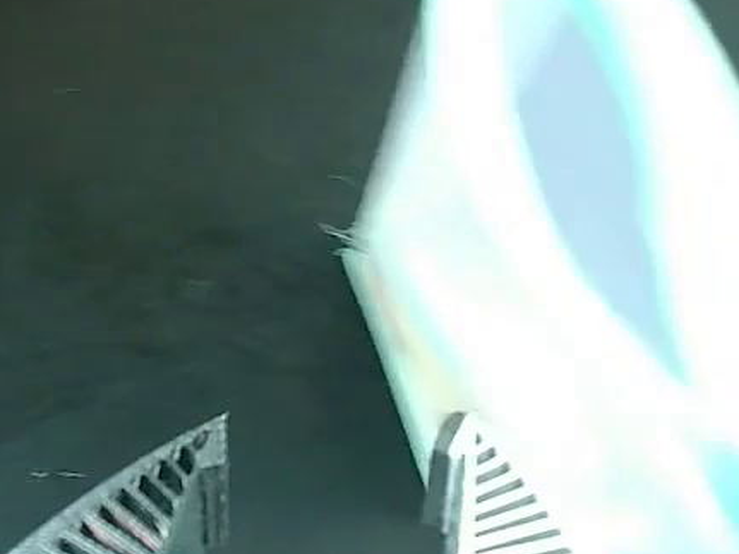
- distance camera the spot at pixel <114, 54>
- about 32.4 cm
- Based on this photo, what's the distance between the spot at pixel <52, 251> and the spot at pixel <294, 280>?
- about 9.8 cm
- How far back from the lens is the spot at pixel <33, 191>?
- about 30.4 cm
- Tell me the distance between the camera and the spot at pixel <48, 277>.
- about 29.8 cm
